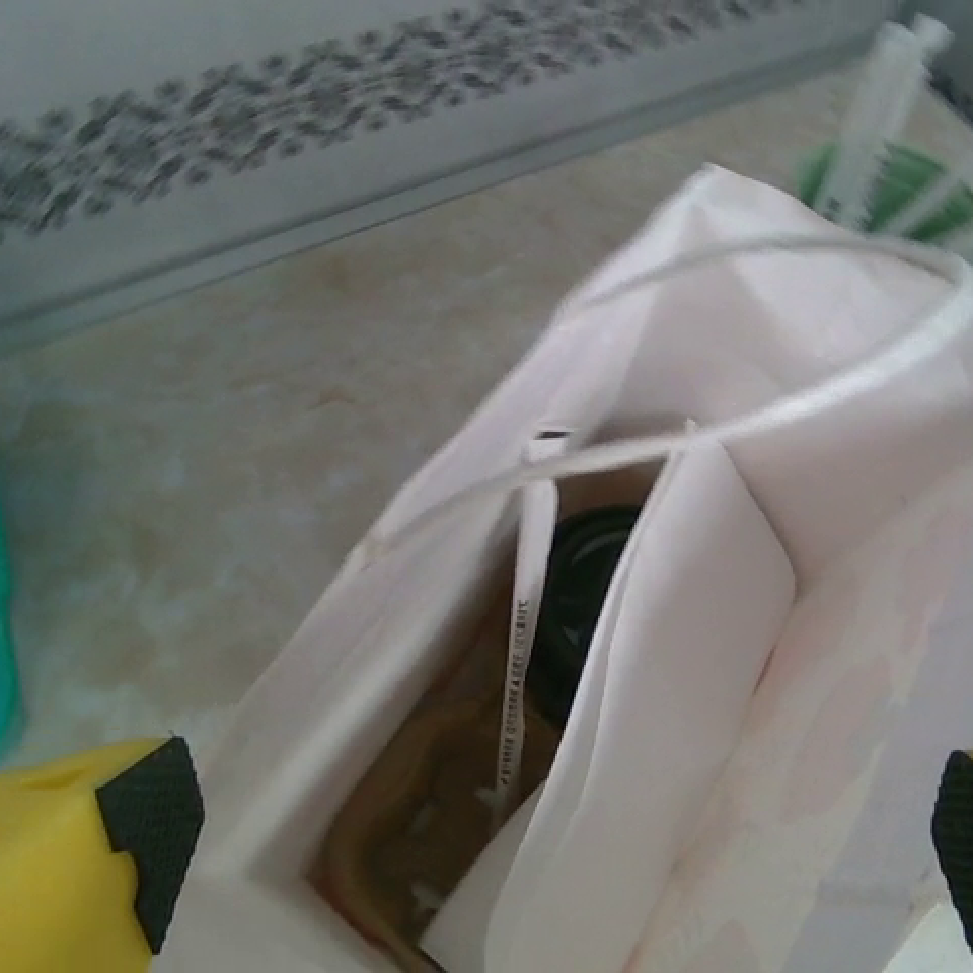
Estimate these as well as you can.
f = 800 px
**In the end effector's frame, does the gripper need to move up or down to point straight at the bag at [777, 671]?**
Down.

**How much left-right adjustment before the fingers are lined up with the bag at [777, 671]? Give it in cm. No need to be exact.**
Right: 8cm.

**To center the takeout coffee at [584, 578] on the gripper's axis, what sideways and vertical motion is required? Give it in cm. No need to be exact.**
Right: 1cm; down: 10cm.

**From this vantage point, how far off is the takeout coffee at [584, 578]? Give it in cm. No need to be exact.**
32cm.

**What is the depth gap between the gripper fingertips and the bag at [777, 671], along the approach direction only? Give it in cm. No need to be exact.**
18cm.

